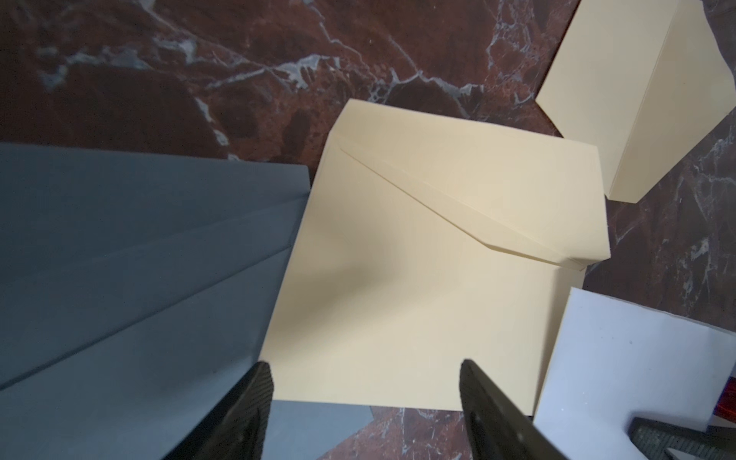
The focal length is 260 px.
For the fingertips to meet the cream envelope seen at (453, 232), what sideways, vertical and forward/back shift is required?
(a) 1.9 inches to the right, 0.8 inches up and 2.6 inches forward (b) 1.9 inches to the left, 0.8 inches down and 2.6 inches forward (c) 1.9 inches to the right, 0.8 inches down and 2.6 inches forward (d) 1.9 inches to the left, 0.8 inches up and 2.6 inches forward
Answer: (a) 1.9 inches to the right, 0.8 inches up and 2.6 inches forward
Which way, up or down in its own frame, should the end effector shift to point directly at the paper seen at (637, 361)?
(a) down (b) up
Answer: (a) down
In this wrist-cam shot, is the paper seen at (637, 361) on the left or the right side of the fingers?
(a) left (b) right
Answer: (b) right
